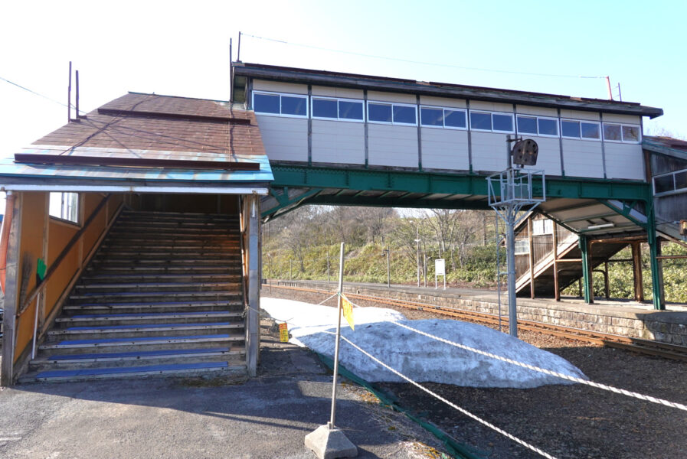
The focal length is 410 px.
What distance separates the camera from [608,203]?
53.6 ft

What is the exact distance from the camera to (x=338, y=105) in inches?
559

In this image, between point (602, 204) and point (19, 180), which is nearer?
point (19, 180)

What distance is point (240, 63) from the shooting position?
13.5m

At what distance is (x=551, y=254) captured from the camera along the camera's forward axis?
2097 centimetres

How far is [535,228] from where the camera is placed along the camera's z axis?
22.1m

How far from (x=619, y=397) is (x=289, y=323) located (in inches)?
383

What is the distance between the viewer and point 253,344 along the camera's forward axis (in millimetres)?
7035

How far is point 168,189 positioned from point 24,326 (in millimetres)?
3262

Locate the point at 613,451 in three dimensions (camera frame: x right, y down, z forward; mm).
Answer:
(3555, 2925, 5441)

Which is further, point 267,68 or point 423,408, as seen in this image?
point 267,68

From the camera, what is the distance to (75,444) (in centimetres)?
449

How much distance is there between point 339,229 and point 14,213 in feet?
171

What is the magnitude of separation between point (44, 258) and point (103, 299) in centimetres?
151

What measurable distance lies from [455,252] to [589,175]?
20629 millimetres

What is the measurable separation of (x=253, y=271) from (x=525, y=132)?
12798 millimetres

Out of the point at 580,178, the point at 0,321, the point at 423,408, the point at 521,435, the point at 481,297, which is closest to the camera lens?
the point at 521,435

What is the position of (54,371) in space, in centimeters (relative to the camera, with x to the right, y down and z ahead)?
(-473, 233, 678)

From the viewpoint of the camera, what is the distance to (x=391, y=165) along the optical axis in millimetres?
14336

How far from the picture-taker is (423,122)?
14789mm

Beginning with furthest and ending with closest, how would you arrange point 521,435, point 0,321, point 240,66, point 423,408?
point 240,66, point 0,321, point 423,408, point 521,435

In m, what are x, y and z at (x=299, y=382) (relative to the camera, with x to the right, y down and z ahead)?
(-0.71, 2.48, 6.71)

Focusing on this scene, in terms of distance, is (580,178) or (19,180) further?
(580,178)
